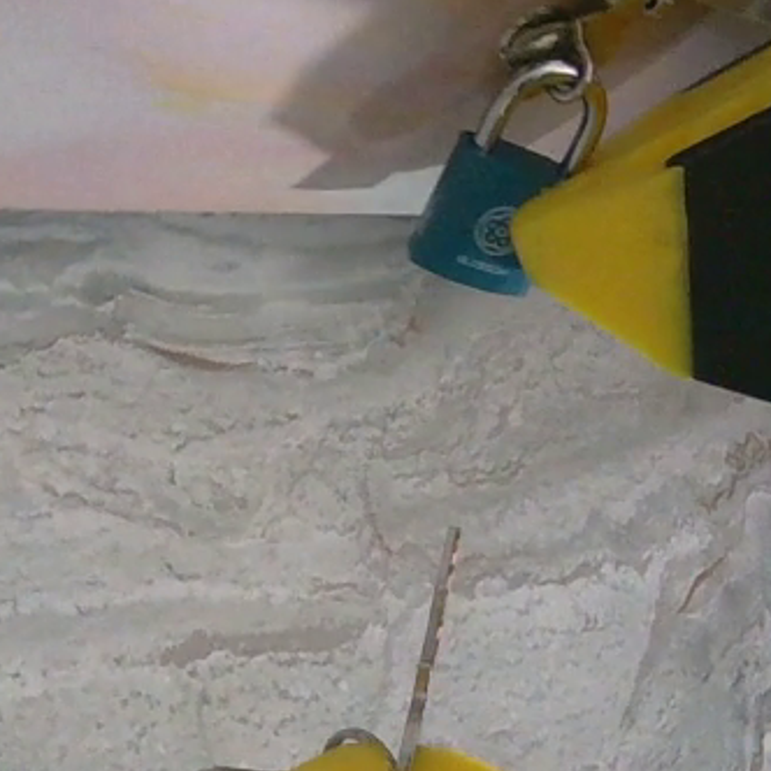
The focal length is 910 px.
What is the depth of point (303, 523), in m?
0.188
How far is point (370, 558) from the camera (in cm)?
19.8
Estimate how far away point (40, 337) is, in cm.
16.2
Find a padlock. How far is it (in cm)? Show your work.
Position in the image: (463, 240)
Opposite edges: (458, 282), (566, 61)
Apparent span = √((566 − 458)² + (282 − 61)²) = 246 px
True span ≈ 4.3 cm
Distance = focal length × true span / apparent span = 910 × 4.3 / 246 = 15.9 cm
